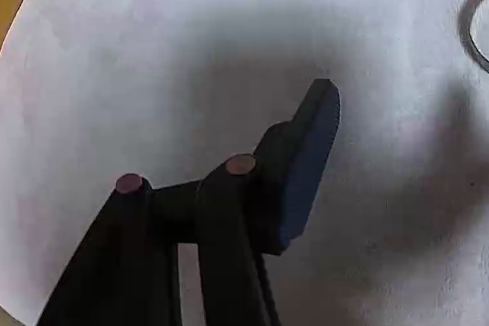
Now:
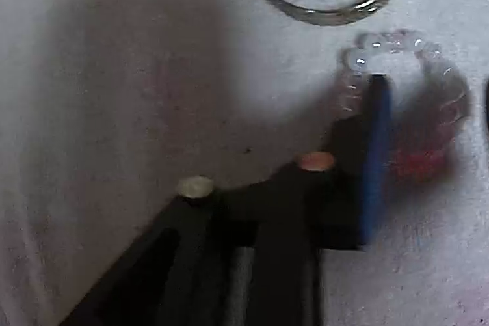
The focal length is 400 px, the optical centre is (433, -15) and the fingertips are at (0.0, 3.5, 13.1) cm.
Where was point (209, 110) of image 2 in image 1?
[448, 156]
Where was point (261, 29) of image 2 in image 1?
[480, 90]
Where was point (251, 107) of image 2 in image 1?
[477, 151]
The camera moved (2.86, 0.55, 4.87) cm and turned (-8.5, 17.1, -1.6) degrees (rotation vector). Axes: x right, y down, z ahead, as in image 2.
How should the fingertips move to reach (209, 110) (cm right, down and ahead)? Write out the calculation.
In image 1: (448, 156)
Lens distortion: too large to triangulate
Depth by eye ≈ 11.5 cm
Right of the camera ≈ -7.6 cm
Down from the camera ≈ 4.3 cm
Offset = (right, down, depth) - fingertips = (-7.6, 4.3, 11.5) - (0.0, 3.5, 13.1) = (-7.6, 0.8, -1.6) cm
Between the fingers? no
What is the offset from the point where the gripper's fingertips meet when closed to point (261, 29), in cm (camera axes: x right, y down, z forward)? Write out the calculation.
In image 1: (480, 90)
Lens distortion: too large to triangulate
Depth by eye ≈ 13.5 cm
Right of the camera ≈ -6.3 cm
Down from the camera ≈ 1.6 cm
Offset = (right, down, depth) - fingertips = (-6.3, 1.6, 13.5) - (0.0, 3.5, 13.1) = (-6.3, -1.9, 0.4) cm
Between the fingers? no
